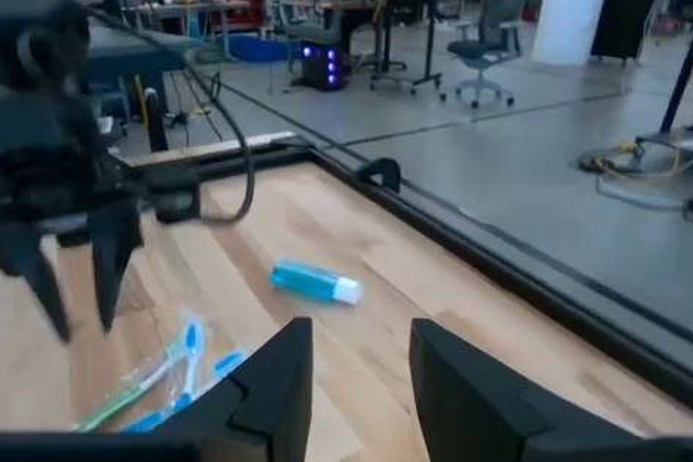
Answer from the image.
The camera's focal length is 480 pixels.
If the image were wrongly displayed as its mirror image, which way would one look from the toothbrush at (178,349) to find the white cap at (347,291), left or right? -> left
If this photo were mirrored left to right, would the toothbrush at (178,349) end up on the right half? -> yes
